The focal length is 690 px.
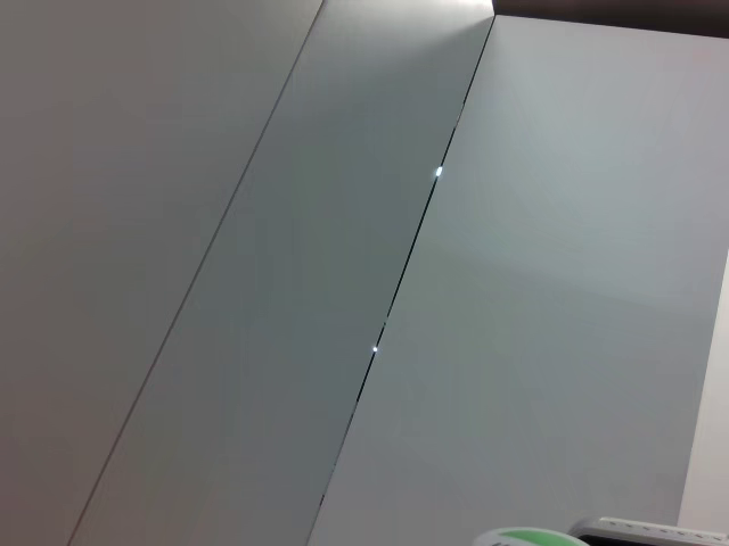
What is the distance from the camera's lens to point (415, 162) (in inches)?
36.86

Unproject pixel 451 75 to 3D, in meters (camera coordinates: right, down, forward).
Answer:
(0.134, -0.286, 0.991)

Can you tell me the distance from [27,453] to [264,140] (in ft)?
1.051

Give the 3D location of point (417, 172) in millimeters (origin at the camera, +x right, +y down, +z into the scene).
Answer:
(83, -143, 951)

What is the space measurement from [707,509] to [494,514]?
1.815m

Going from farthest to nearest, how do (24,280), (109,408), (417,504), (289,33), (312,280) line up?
(417,504) > (312,280) > (289,33) > (109,408) > (24,280)

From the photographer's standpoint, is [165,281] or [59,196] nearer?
[59,196]

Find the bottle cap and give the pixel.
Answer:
(526, 537)

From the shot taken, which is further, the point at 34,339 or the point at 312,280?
the point at 312,280

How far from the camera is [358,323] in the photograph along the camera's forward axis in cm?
87.4

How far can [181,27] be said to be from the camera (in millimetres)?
511

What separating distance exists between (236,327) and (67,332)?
0.625ft

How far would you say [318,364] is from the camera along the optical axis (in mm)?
800

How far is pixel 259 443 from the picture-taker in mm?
716

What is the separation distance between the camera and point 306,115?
680 millimetres

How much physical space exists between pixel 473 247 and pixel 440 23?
303 millimetres

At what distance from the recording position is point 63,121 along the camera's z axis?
43.8cm

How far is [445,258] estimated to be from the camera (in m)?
0.974
